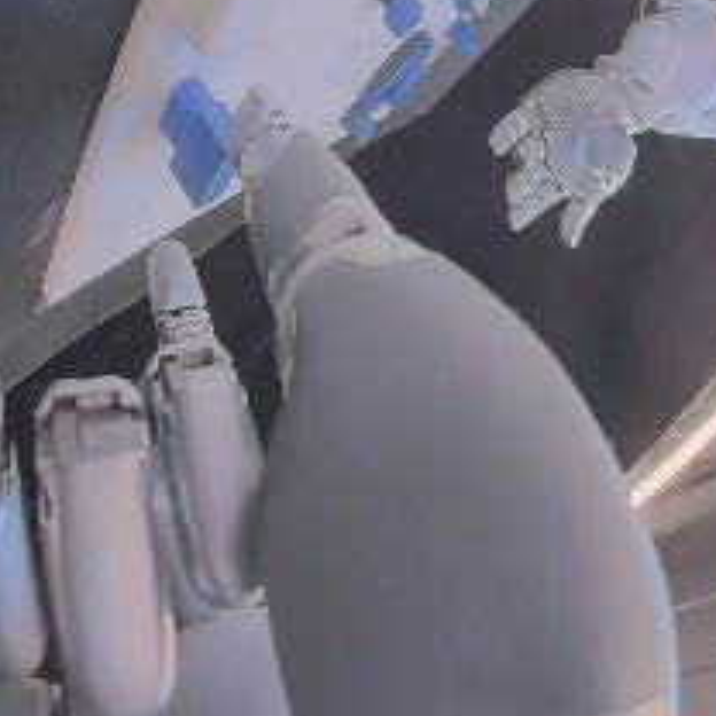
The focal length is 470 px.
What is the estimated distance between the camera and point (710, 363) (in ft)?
3.948

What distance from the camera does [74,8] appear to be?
0.073 m

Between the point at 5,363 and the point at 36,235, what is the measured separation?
80 millimetres

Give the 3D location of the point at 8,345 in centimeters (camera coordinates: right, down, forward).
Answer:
(-14.8, -0.3, 16.2)

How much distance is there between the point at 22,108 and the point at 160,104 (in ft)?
0.144

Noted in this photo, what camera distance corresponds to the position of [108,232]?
15.9cm

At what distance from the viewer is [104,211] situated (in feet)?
0.474

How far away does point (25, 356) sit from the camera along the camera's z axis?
0.612ft

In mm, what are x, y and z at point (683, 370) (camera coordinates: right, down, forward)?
(974, 38, 1211)

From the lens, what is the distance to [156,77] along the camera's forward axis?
0.353 feet

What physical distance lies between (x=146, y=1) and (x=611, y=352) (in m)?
1.356

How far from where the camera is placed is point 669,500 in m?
2.696

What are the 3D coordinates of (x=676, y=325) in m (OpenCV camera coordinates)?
(0.926, -0.066, 1.181)

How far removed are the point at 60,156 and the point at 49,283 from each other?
6.1 cm

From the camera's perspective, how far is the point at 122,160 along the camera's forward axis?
0.419ft

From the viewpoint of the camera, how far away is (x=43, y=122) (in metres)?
0.091
